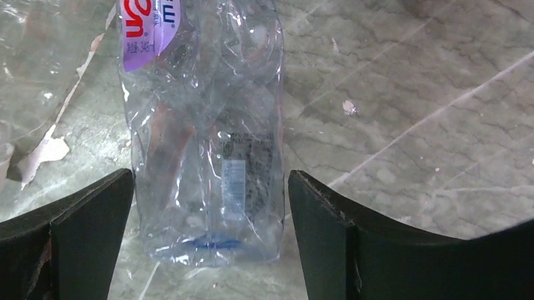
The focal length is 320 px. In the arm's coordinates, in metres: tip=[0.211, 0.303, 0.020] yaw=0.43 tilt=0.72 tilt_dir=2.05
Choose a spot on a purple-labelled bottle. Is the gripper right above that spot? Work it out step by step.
Purple-labelled bottle: pixel (207, 145)
Spot straight below the gripper: (212, 173)
Error right in the picture ≈ -0.003 m
Error up in the picture ≈ 0.013 m
Picture right, in the arm's axes = (cos(yaw), sin(yaw)) = (cos(0.43), sin(0.43)) = (0.909, 0.417)
Picture up, in the arm's axes = (-sin(yaw), cos(yaw)) = (-0.417, 0.909)
Move = error right × picture right + error up × picture up = -0.003 × (0.909, 0.417) + 0.013 × (-0.417, 0.909) = (-0.008, 0.011) m
Target = tip + move = (0.211, 0.303) + (-0.008, 0.011) = (0.203, 0.314) m
Distance to move = √((-0.008)² + 0.011²) = 0.014 m
Lined up (within 0.02 m)? 0.014 < 0.02, so yes
